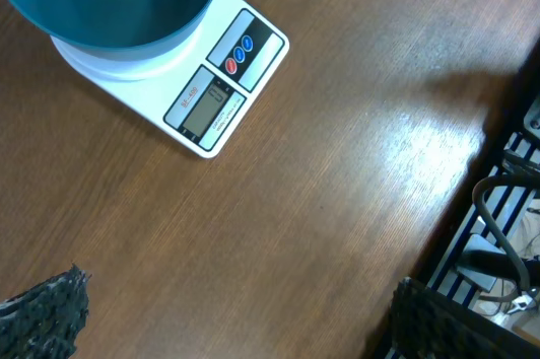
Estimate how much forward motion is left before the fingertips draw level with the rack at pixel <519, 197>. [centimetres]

25.3 centimetres

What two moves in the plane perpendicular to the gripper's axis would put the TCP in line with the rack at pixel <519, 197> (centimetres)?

right by 31.2 centimetres; down by 11.2 centimetres

